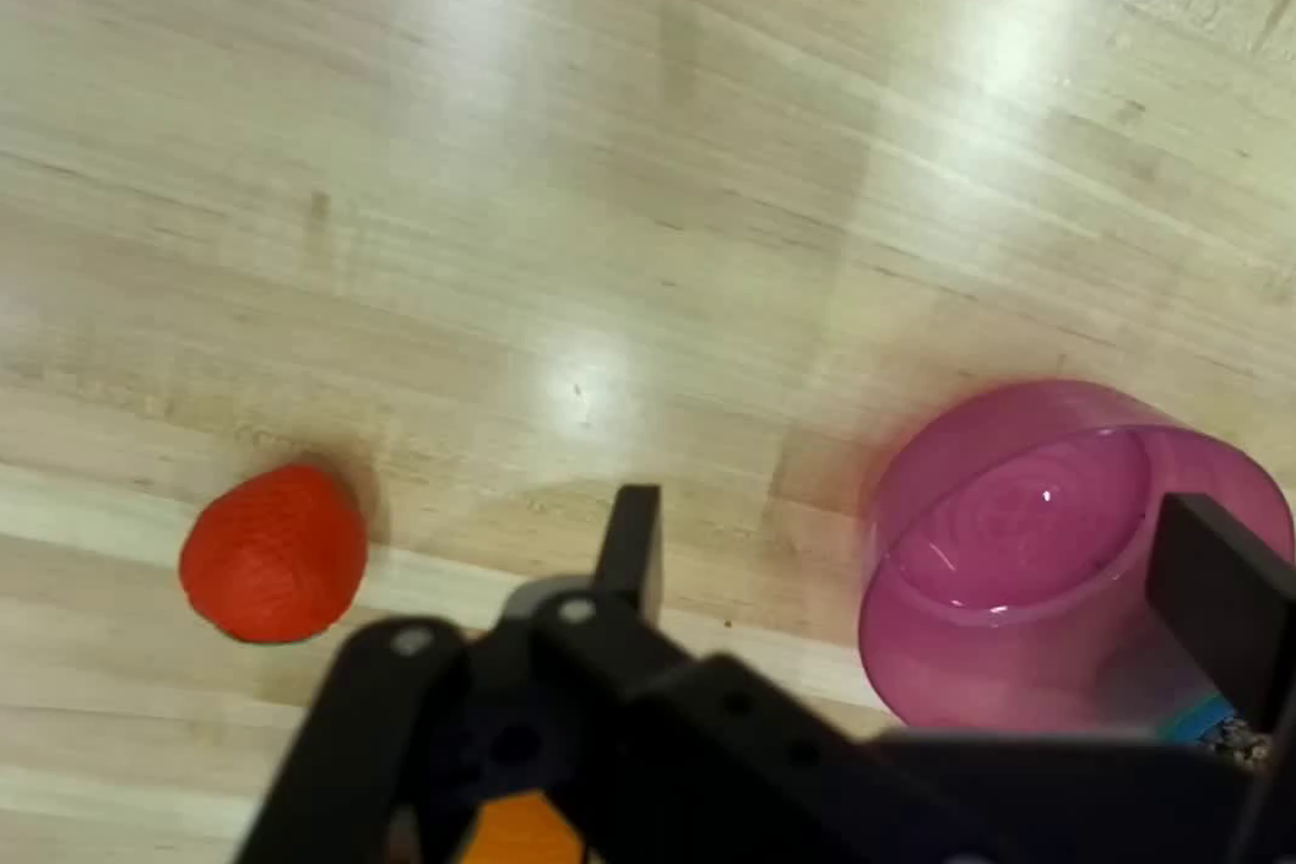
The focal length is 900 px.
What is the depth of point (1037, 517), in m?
0.283
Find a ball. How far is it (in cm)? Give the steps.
Pixel: (275, 554)
Edges: (239, 484), (314, 635)
Size in pixels = √((314 - 239)² + (635 - 484)²) = 169 px
Physical size ≈ 4.4 cm
Depth = focal length × physical size / size in pixels = 900 × 4.4 / 169 = 23.4 cm
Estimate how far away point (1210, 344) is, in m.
0.258
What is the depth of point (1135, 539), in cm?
29.5
